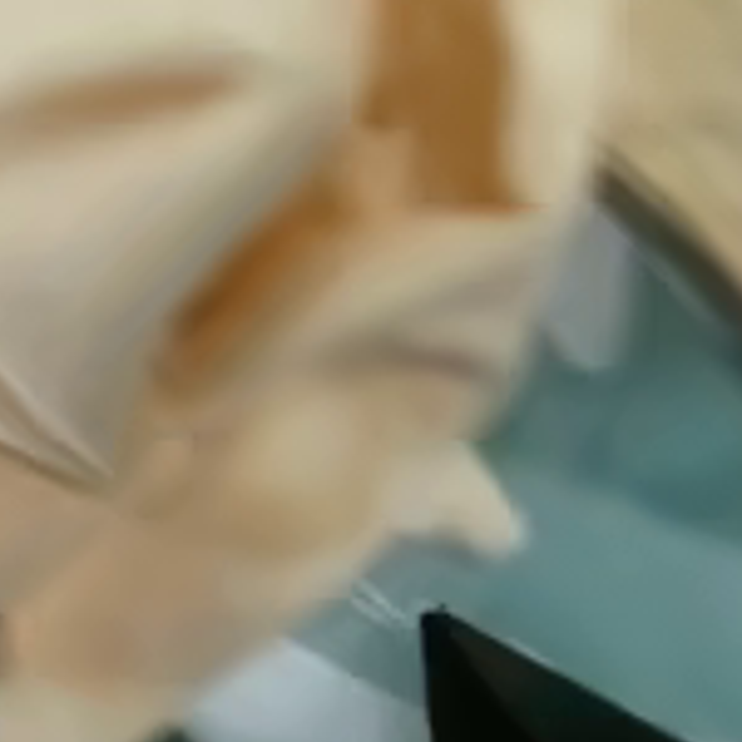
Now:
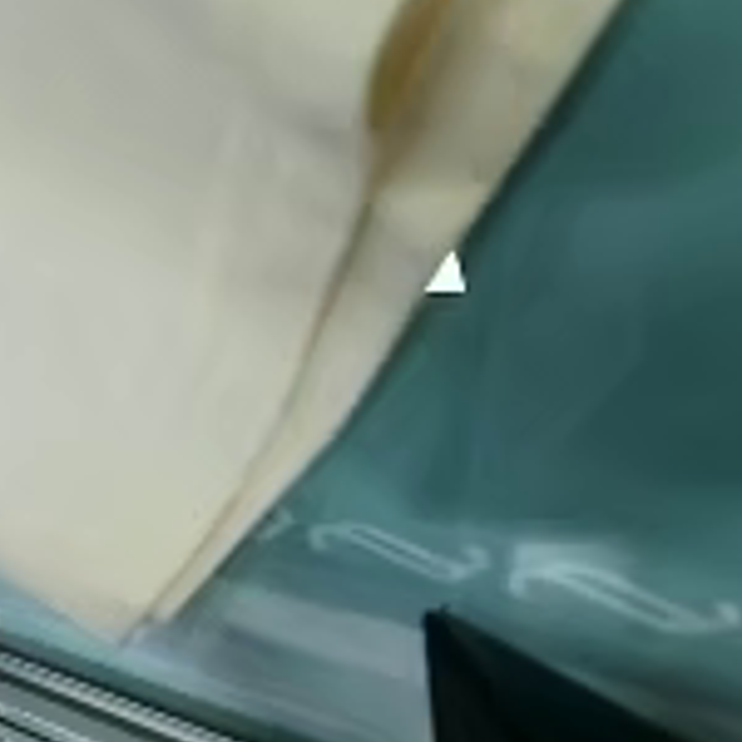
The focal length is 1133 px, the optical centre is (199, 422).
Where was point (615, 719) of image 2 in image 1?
on the gripper
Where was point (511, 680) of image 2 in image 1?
on the gripper
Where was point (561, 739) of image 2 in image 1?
on the gripper
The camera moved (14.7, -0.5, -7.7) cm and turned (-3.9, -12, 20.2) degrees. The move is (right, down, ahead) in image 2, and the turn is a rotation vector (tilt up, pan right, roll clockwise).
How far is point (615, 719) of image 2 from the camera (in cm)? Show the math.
In image 1: it moves with the camera, so can't triangulate
Estimated depth ≈ 14.8 cm
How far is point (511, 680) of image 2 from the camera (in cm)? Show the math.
In image 1: it moves with the camera, so can't triangulate
Estimated depth ≈ 16.3 cm
